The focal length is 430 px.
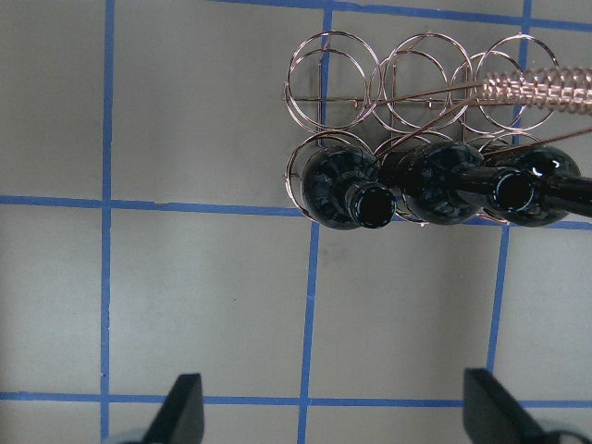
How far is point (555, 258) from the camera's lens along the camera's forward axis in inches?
21.17

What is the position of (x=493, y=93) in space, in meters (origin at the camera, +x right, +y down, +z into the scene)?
(0.088, -0.057, 0.196)

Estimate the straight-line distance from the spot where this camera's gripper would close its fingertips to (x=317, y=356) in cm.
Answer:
38.8

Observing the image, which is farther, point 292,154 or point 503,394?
point 292,154

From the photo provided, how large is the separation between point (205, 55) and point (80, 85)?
0.469 feet

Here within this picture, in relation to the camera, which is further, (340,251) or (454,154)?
(340,251)

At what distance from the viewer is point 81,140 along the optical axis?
483 mm

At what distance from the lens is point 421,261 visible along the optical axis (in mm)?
526

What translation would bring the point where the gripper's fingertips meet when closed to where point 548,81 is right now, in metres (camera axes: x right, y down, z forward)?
(0.101, -0.122, 0.034)

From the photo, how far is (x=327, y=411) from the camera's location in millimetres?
540

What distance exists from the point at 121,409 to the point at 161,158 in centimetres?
31.0

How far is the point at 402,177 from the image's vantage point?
14.70 inches

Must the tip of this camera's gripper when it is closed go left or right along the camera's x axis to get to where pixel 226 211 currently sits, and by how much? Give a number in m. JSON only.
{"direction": "left", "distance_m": 0.099}

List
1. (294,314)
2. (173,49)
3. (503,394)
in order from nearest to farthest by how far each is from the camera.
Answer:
1. (503,394)
2. (173,49)
3. (294,314)

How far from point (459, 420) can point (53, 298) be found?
52.7 centimetres

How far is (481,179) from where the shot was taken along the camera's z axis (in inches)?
11.19

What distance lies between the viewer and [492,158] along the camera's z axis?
39.6 cm

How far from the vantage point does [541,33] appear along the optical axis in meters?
0.50

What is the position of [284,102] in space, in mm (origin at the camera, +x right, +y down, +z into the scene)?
(-20, -135, 493)

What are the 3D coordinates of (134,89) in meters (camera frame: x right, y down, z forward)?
(-0.188, -0.146, 0.481)

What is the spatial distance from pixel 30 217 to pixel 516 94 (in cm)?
50.8

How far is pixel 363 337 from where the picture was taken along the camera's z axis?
20.95 inches

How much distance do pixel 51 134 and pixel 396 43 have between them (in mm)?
406

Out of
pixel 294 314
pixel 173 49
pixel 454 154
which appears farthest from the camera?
pixel 294 314

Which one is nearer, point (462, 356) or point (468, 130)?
point (468, 130)

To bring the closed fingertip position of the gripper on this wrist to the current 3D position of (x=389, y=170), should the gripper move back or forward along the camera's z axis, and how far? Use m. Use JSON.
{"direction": "forward", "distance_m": 0.254}

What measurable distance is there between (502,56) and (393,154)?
0.654 feet
